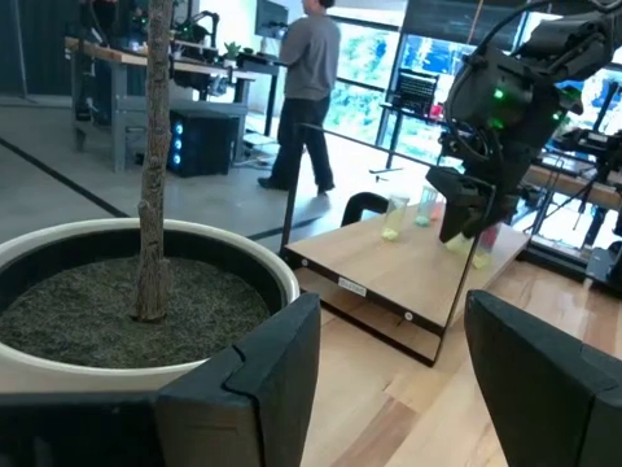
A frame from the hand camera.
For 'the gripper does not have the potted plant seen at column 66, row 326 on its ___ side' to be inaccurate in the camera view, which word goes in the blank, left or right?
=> left
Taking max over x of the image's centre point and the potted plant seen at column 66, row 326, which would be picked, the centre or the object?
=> the centre
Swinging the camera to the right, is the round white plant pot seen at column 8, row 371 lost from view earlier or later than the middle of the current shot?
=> earlier
